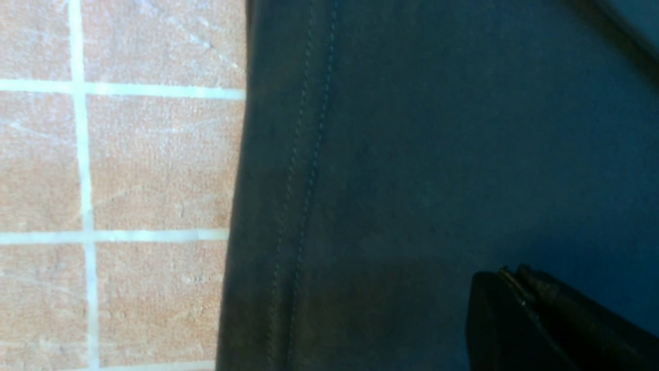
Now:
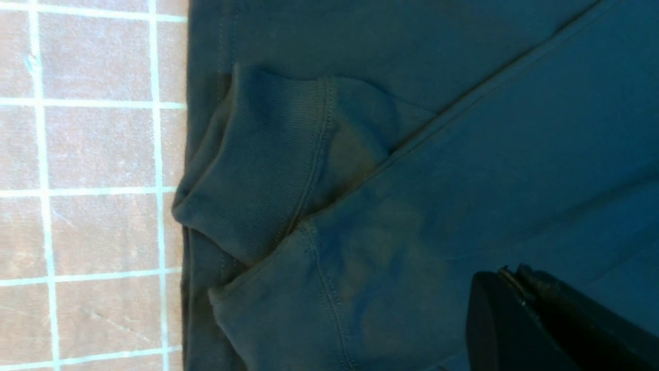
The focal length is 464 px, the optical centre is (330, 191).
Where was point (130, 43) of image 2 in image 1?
out of view
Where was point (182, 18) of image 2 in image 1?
out of view
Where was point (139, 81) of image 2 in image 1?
out of view
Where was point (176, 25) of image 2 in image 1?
out of view
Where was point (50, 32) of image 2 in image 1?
out of view
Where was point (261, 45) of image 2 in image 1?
out of view
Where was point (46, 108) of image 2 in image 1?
out of view
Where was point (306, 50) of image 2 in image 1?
out of view
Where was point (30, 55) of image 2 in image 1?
out of view
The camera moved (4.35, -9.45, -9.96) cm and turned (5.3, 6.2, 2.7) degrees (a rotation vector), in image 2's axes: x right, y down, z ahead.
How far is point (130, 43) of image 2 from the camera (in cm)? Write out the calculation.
Same point in image 1: out of view, so can't triangulate
Depth: about 21.4 cm
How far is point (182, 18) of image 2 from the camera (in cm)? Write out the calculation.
Same point in image 1: out of view, so can't triangulate
Depth: about 22.1 cm
